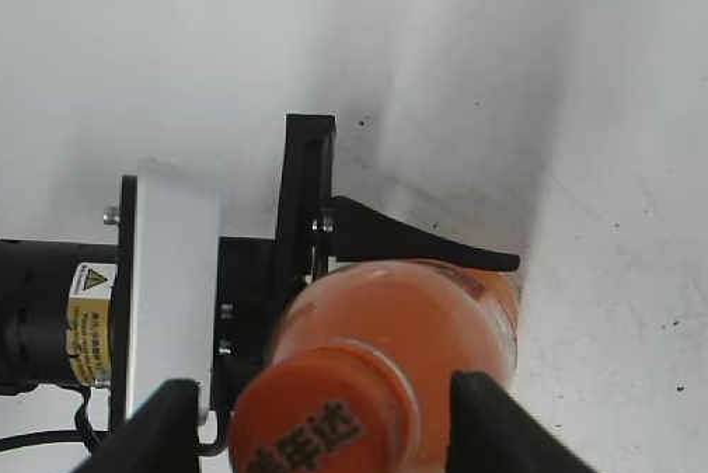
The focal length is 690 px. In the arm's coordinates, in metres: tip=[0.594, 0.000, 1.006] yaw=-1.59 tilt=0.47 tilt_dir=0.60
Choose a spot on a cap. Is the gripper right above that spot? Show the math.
Cap: at (311, 445)
Where the gripper would land: (324, 431)
Gap right in the image ≈ 0.002 m
Gap up in the image ≈ 0.001 m
Image right, in the arm's axes = (cos(yaw), sin(yaw)) = (cos(-1.59), sin(-1.59)) = (-0.019, -1.000)
Image up, in the arm's axes = (-sin(yaw), cos(yaw)) = (1.000, -0.019)
Move = gap right × image right + gap up × image up = 0.002 × (-0.019, -1.000) + 0.001 × (1.000, -0.019) = (0.001, -0.002) m
Target = tip + move = (0.594, 0.000) + (0.001, -0.002) = (0.595, -0.002) m
Length of the move = √(0.001² + (-0.002)²) = 0.002 m
Lined up (within 0.02 m)? 0.002 < 0.02, so yes
